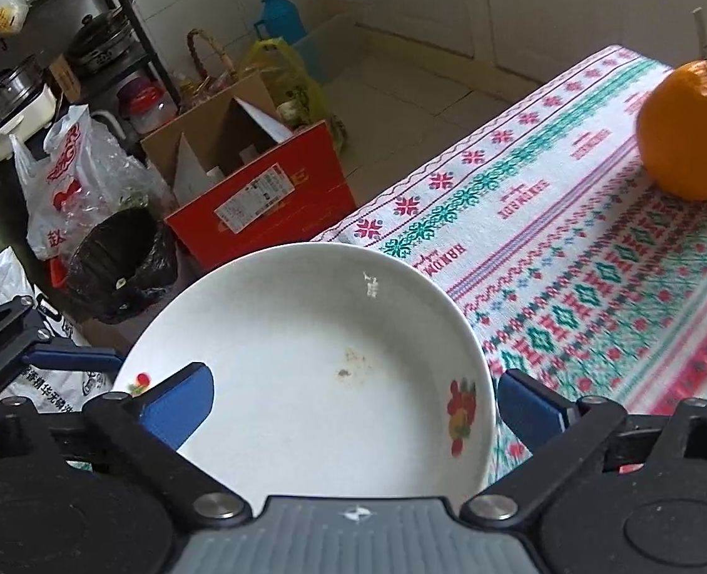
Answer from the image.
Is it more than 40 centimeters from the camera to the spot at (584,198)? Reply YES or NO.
NO
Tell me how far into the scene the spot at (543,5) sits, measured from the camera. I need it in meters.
Maybe 0.857 meters.
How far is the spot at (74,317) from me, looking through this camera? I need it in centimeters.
Depth: 86.3 centimeters.
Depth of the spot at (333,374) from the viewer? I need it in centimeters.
Estimated at 21.3 centimeters.
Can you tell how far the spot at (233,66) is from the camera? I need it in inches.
The depth is 45.9 inches.
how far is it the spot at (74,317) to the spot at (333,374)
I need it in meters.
They're about 0.873 meters apart.
